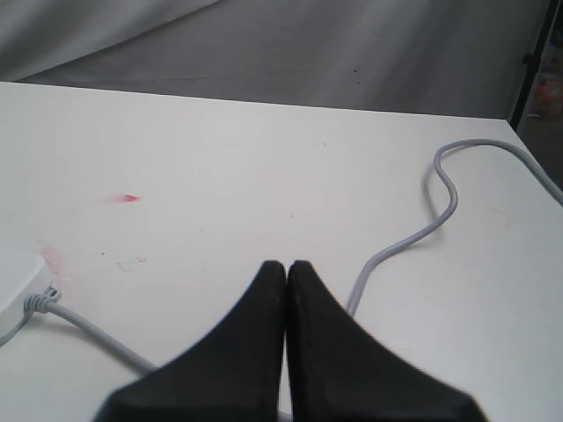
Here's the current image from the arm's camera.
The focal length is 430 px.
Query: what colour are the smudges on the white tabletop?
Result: Red
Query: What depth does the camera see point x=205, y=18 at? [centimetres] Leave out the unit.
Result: 116.1
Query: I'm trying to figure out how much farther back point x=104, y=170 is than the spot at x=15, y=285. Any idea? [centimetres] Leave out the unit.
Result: 18.9
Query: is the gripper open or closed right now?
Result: It looks closed or very nearly so, with only a thin gap between the fingertips.
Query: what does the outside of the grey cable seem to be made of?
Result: It looks like flexible plastic or rubber.
